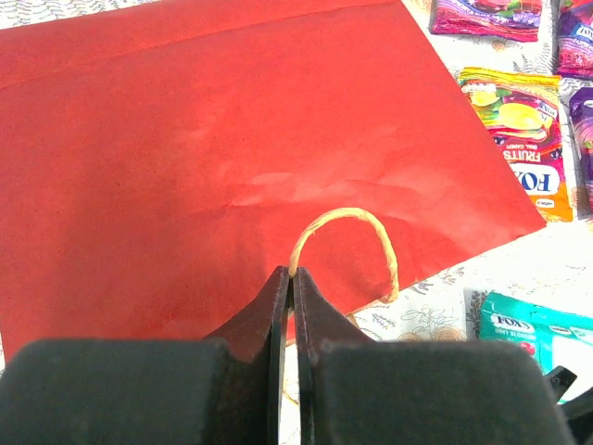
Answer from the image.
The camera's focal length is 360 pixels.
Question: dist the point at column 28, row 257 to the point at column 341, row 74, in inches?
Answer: Looks like 8.7 inches.

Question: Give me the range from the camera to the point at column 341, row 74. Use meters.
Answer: Maybe 0.252 meters.

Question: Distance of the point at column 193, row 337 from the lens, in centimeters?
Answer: The point at column 193, row 337 sits about 17.8 centimeters away.

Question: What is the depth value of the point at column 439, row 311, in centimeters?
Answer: Approximately 36.9 centimeters.

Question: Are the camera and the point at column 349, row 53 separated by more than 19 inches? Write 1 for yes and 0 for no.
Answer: 0

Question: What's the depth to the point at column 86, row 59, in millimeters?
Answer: Close to 236 millimeters.

